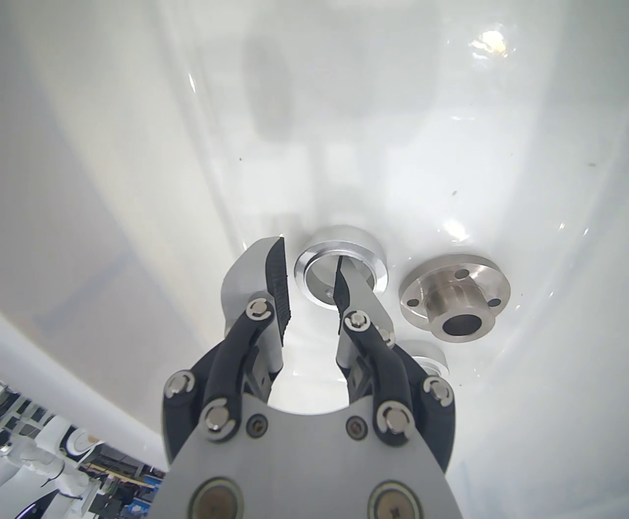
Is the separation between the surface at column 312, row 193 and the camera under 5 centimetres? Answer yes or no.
No
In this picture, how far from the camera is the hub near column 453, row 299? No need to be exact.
11 centimetres
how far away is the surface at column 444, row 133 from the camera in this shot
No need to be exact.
9 centimetres
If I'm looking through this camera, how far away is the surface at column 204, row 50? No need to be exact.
8 centimetres
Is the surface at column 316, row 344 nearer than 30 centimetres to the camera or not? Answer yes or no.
Yes
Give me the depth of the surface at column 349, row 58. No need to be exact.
8 centimetres
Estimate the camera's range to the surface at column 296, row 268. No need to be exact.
13 centimetres
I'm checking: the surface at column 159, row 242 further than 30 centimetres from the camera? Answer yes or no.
No
